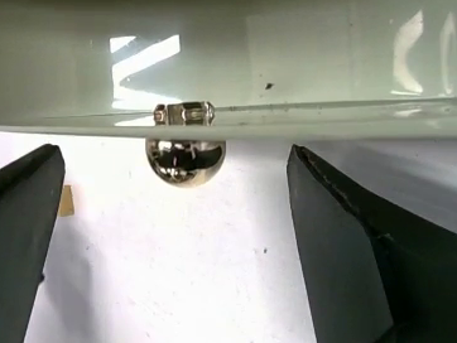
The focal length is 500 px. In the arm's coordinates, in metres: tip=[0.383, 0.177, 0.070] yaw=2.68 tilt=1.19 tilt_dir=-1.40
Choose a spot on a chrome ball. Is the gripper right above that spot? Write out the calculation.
Chrome ball: pixel (186, 164)
Where the gripper would land: (175, 158)
Error right in the image ≈ 0.014 m
Error up in the image ≈ 0.000 m
Image right, in the arm's axes = (cos(yaw), sin(yaw)) = (cos(2.68), sin(2.68)) = (-0.895, 0.445)
Image up, in the arm's axes = (-sin(yaw), cos(yaw)) = (-0.445, -0.895)
Move = error right * image right + error up * image up = 0.014 * (-0.895, 0.445) + 0.000 * (-0.445, -0.895) = (-0.013, 0.006) m
Target = tip + move = (0.383, 0.177) + (-0.013, 0.006) = (0.370, 0.183) m
Distance to move = sqrt((-0.013)^2 + 0.006^2) = 0.014 m
Lined up (within 0.02 m)? 0.014 < 0.02, so yes
